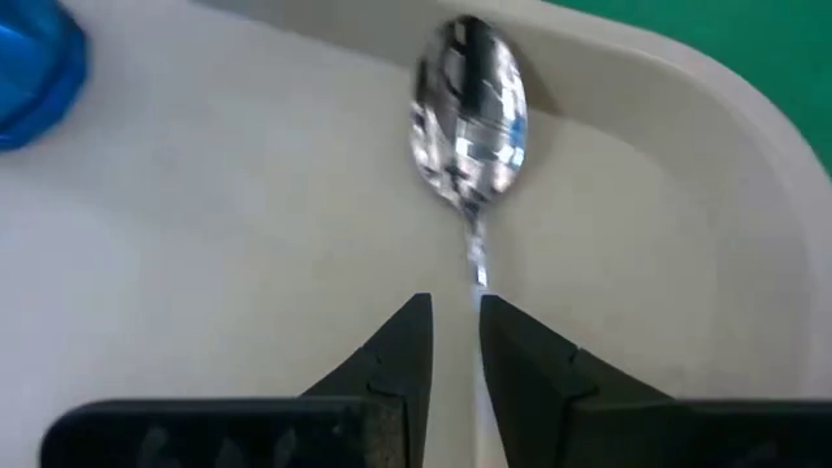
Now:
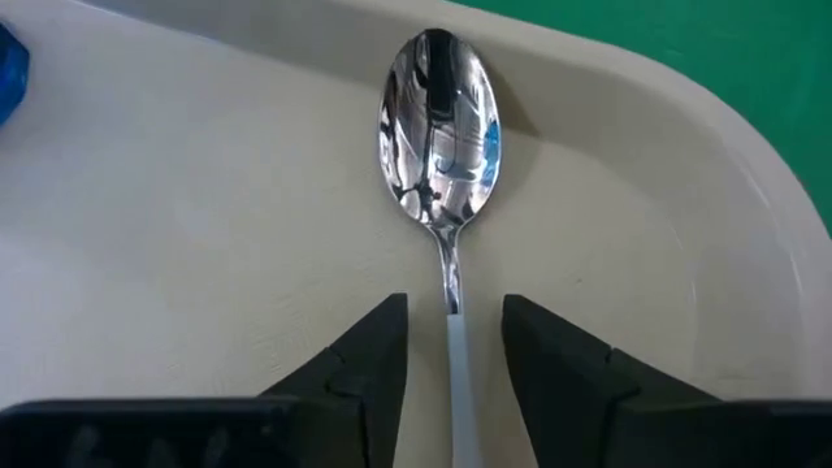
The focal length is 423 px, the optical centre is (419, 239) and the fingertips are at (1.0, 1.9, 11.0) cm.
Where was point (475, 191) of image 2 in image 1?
[501, 173]
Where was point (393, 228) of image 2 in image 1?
[423, 207]
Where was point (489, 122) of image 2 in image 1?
[515, 111]
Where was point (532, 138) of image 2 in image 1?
[557, 117]
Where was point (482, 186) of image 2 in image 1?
[509, 169]
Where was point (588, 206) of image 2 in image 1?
[610, 190]
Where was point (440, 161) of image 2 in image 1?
[470, 147]
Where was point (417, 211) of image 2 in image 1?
[447, 191]
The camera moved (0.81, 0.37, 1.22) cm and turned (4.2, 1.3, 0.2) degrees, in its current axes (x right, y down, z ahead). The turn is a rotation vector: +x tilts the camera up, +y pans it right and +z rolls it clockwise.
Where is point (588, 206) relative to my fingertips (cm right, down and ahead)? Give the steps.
In image 1: (610, 190)
Lens distortion: small
Corrected for the turn = (610, 190) rotated by (-4.2, -1.3, -0.2) degrees = (597, 221)
Parallax in y = 221 - 206 = 15 px
Pixels from centre = 221 - 239 = -18 px
Depth = (focal length * move down - pixels from centre * move ahead) / parallax = (423 * 0.37 - (-18) * 1.22) / 15 = (156.51 - (-21.96)) / 15 = 178.47 / 15 = 11.9 cm
Right of the camera = (x - centre x) * depth / focal length = (588 - 419) * 11.9 / 423 = 4.8 cm
Down from the camera = (y - centre y) * depth / focal length = (206 - 239) * 11.9 / 423 = -0.9 cm
Offset = (right, down, depth) - fingertips = (4.8, -0.9, 11.9) - (1.0, 1.9, 11.0) = (3.8, -2.8, 0.9) cm
Would closing now pinch that exact spot? no
